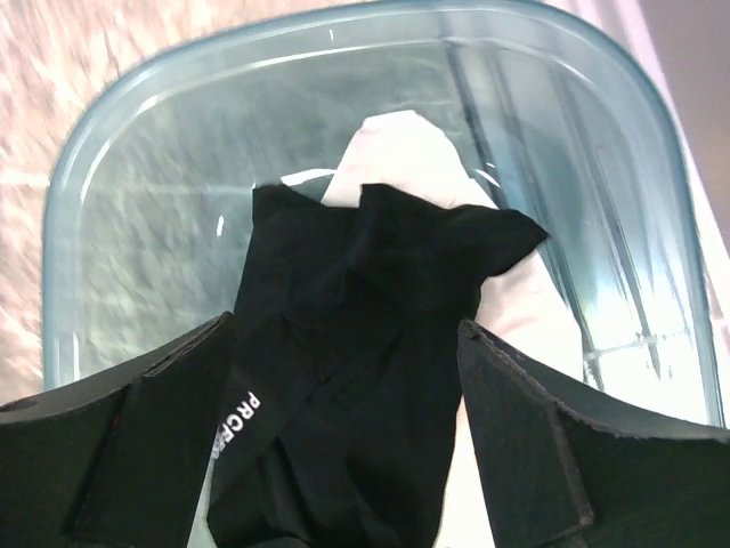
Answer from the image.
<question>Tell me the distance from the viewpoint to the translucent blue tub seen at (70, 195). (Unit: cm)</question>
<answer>18.9 cm.</answer>
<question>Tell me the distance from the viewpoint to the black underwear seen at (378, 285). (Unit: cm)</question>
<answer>21.1 cm.</answer>
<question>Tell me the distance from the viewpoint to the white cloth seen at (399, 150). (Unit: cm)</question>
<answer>22.7 cm.</answer>
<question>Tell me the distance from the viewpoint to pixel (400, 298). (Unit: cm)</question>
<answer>20.9 cm.</answer>
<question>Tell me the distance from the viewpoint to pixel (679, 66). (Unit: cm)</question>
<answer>21.6 cm.</answer>
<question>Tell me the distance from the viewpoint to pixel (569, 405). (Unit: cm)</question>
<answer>7.9 cm.</answer>
